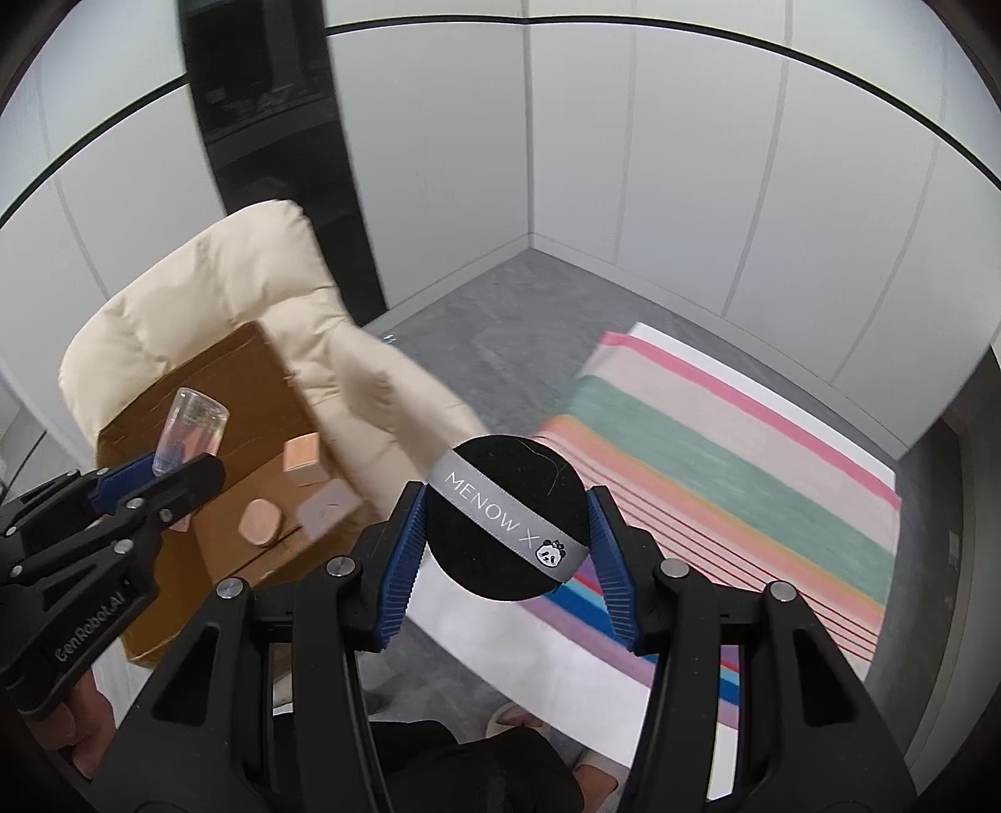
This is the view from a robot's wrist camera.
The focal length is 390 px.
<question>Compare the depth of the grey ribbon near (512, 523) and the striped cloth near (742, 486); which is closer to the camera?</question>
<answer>The grey ribbon.</answer>
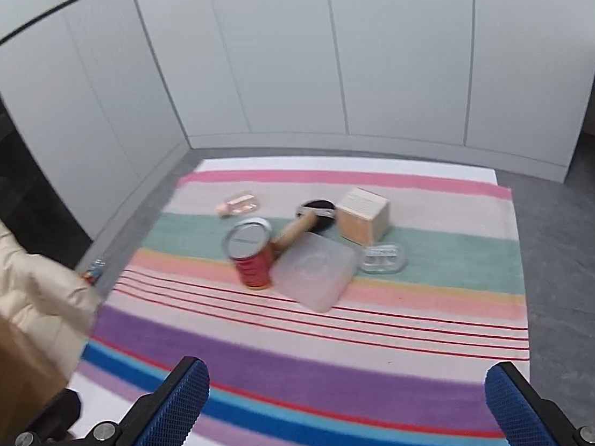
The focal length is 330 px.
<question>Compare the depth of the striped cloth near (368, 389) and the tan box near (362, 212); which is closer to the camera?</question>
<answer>The striped cloth.</answer>
